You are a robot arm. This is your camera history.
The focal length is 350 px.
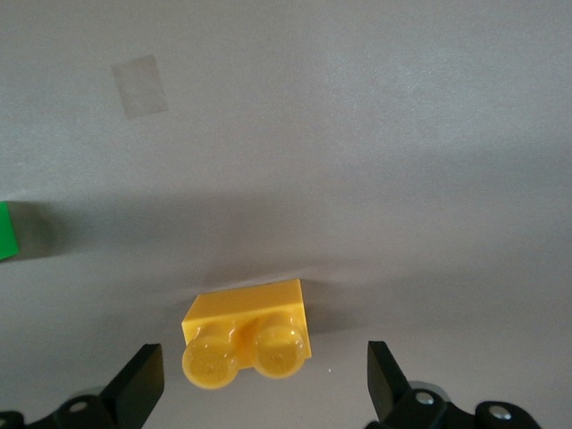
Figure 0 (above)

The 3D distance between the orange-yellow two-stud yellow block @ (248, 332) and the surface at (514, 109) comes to 19cm.
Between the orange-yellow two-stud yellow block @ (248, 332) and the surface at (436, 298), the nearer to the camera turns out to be the orange-yellow two-stud yellow block @ (248, 332).
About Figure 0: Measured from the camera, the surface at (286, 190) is 20cm away.
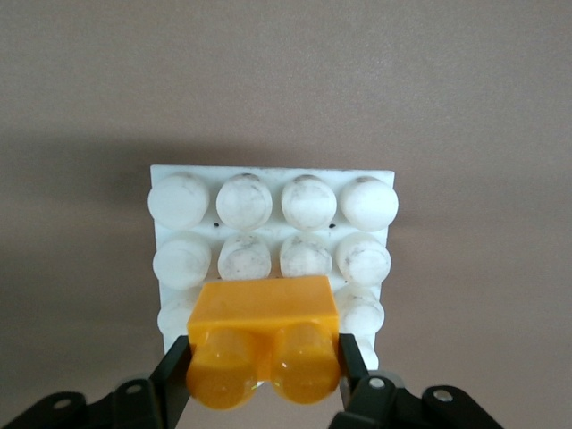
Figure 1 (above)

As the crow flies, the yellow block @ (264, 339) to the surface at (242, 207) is 6cm.
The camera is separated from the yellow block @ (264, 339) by 14cm.
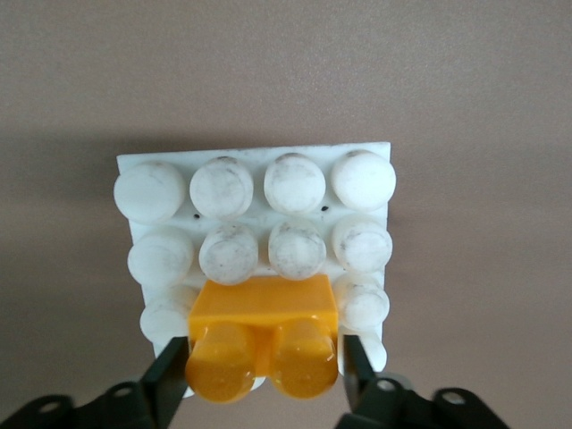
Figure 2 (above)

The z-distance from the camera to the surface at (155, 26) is 15cm.
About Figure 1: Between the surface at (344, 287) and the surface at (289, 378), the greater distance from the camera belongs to the surface at (344, 287).
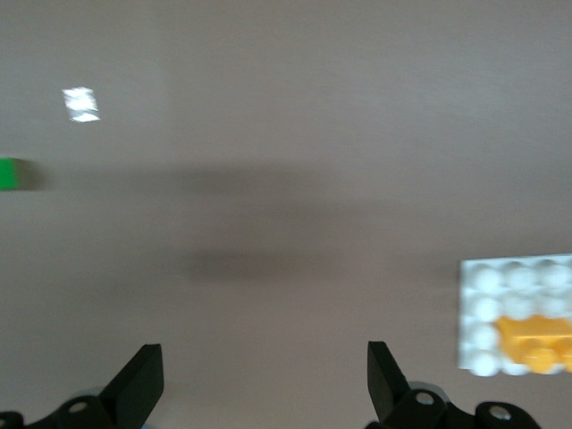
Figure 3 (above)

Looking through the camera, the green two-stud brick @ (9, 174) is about 36cm away.
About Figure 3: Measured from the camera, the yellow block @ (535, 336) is 33cm away.
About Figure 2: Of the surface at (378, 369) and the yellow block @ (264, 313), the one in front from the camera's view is the yellow block @ (264, 313).
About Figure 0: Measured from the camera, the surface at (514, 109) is 20cm away.
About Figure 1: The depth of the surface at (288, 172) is 17cm.
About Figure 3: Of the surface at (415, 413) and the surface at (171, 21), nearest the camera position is the surface at (415, 413).
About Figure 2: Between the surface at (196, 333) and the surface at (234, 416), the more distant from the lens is the surface at (234, 416).
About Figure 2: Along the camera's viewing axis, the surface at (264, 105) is 16cm out.
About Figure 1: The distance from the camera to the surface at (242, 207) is 16cm.
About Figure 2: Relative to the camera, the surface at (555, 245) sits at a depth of 19cm.
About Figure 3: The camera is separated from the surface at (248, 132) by 34cm.
